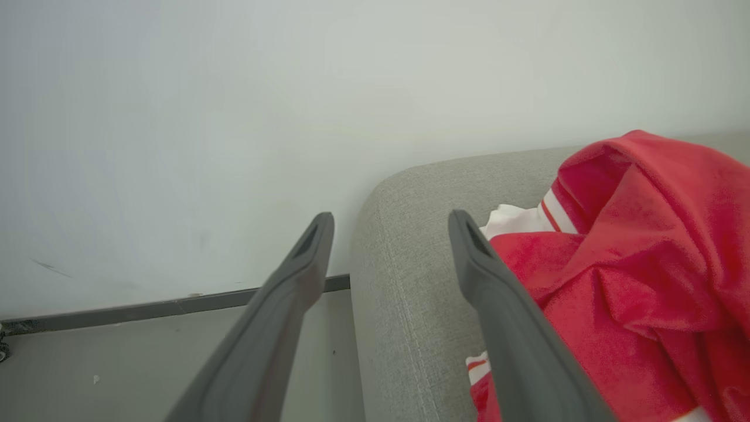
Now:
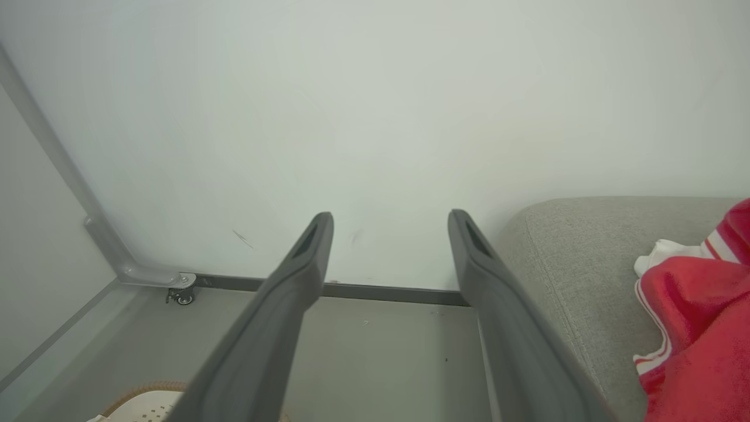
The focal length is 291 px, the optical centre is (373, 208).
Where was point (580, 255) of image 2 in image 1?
[423, 233]
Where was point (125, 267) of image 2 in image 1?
out of view
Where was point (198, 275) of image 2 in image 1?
[6, 322]
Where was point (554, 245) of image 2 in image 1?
[399, 225]
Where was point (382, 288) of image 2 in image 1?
[257, 289]
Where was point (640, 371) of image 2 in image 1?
[471, 380]
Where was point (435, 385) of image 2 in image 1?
[323, 384]
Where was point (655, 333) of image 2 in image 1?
hidden
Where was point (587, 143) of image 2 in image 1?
[435, 102]
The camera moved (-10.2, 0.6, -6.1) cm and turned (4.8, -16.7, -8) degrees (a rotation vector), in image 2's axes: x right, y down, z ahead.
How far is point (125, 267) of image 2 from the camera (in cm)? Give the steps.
Match in image 1: out of view, so can't triangulate
Depth by eye ≈ 68.4 cm
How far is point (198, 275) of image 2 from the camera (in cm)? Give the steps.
Match in image 1: (6, 322)
Lens distortion: too large to triangulate
Depth by eye ≈ 72.7 cm
